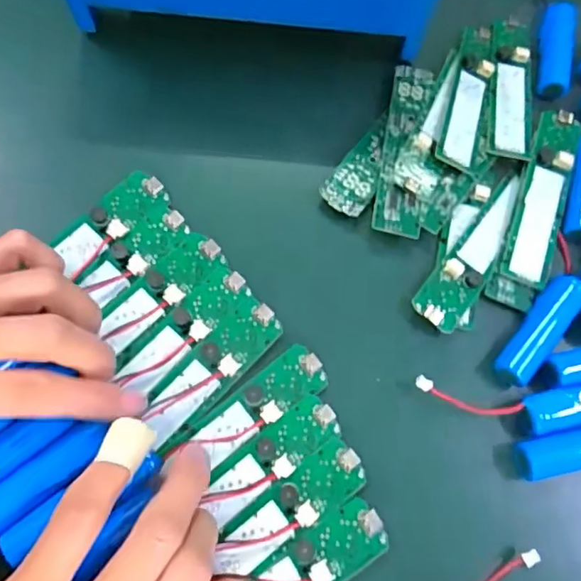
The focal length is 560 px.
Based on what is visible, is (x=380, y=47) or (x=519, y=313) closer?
(x=519, y=313)

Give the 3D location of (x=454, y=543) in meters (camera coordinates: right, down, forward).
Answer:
(0.080, 0.122, 0.274)

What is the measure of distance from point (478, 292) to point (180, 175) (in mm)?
182

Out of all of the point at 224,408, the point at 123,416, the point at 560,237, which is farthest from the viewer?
the point at 560,237

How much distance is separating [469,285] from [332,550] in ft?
0.490

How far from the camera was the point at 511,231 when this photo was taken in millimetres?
309

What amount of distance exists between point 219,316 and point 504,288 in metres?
0.156

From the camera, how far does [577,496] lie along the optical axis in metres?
0.279

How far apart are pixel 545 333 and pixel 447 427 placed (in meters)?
0.072

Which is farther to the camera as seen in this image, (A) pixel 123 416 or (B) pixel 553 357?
(B) pixel 553 357

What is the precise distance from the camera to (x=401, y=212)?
30.7 cm

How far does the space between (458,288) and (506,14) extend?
206 millimetres

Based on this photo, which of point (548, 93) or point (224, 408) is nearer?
point (224, 408)

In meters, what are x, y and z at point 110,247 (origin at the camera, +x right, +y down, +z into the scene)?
(-0.094, -0.023, 0.298)

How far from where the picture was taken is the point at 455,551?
273 millimetres

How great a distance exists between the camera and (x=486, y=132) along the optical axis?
1.076 feet

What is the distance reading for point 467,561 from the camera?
272mm

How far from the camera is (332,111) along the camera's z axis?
341 mm

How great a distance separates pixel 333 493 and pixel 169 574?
8.5cm

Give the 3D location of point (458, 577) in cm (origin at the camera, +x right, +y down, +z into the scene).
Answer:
(8.0, 13.6, 26.9)

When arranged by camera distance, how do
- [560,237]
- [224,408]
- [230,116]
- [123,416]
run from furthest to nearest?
[230,116]
[560,237]
[224,408]
[123,416]

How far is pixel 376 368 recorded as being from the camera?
0.296 m

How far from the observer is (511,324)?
0.299 m
